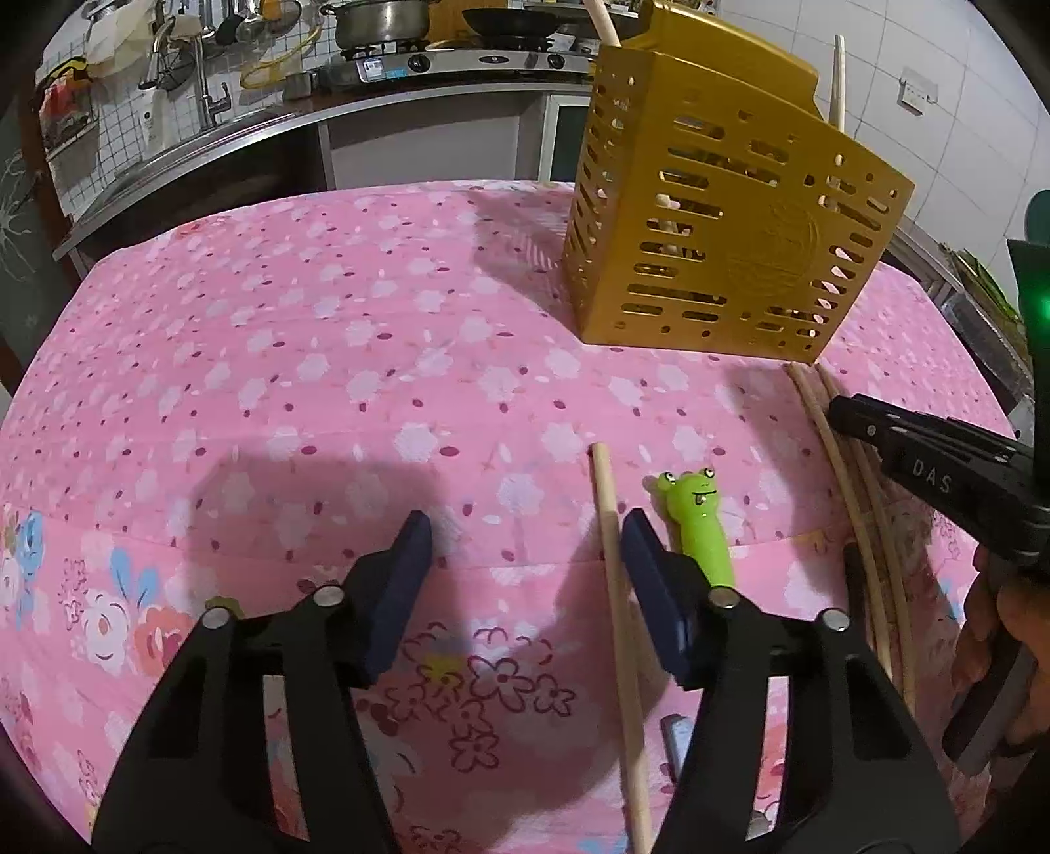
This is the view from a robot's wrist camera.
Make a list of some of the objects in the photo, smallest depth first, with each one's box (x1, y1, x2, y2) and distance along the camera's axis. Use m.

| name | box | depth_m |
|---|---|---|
| gray metal object | [821, 608, 850, 632] | 0.057 |
| gray metal object | [201, 607, 232, 630] | 0.058 |
| gray metal object | [312, 584, 345, 608] | 0.073 |
| gray metal object | [708, 586, 740, 610] | 0.073 |

